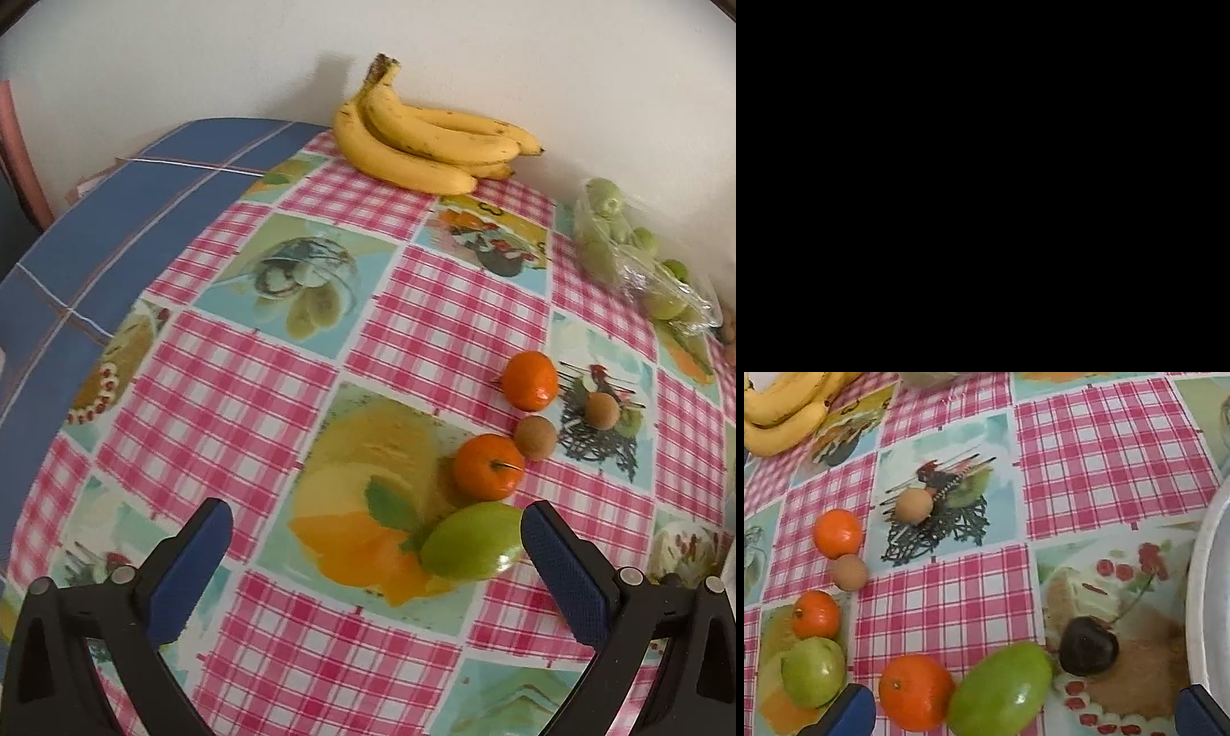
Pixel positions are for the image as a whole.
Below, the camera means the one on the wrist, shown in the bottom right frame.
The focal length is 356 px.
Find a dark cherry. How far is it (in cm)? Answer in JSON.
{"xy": [1088, 646], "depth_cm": 15.7}
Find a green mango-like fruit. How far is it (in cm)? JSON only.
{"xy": [999, 694], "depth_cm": 14.8}
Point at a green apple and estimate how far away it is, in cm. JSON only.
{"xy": [813, 672], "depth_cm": 18.2}
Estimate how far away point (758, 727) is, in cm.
21.4
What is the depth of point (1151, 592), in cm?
17.7
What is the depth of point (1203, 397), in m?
0.211
